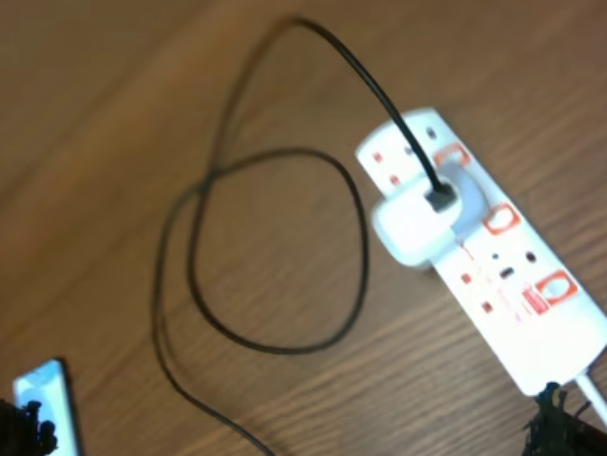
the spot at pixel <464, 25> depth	40.0cm
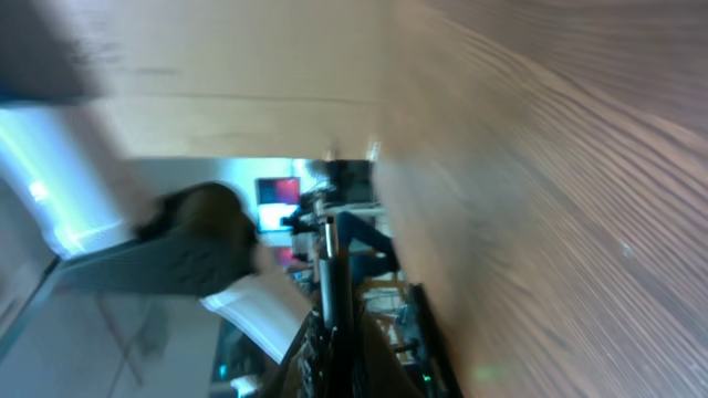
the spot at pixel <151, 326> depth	417.6cm
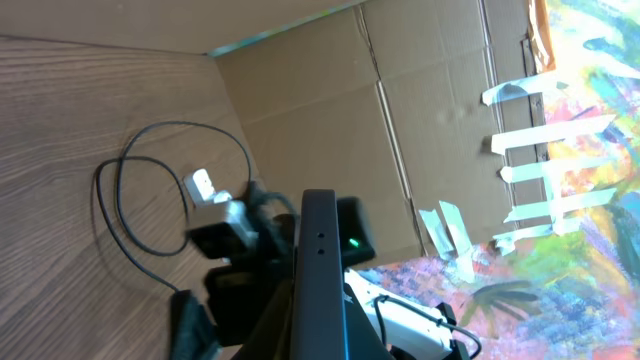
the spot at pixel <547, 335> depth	114.9cm
